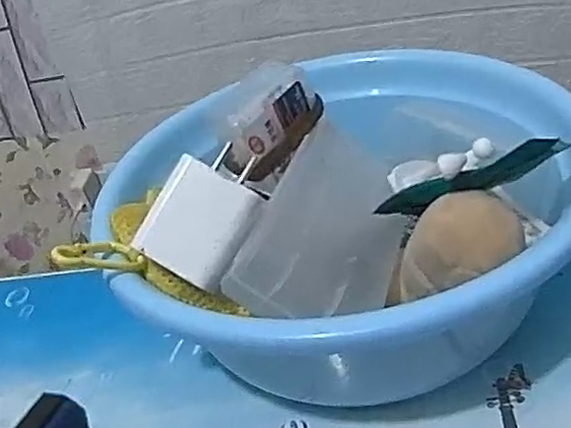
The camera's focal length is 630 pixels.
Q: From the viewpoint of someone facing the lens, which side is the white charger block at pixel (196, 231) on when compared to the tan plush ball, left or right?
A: Right
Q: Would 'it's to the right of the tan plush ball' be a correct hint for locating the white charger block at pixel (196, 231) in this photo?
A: No
